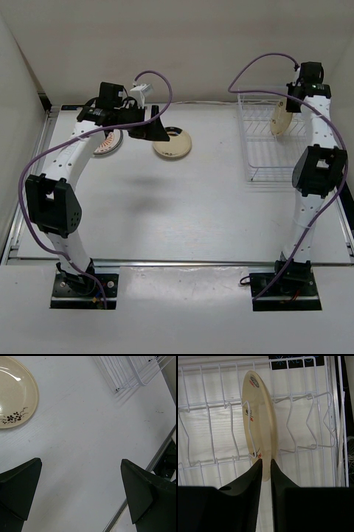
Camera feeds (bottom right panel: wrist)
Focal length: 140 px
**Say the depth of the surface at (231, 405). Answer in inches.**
10.9 inches

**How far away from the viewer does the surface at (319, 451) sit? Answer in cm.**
29.9 centimeters

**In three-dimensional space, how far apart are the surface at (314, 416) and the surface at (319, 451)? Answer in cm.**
7.6 centimeters

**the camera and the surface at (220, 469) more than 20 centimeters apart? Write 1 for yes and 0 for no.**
1

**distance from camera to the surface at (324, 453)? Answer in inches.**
11.8 inches

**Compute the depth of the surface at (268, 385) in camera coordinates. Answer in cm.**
27.9 centimeters

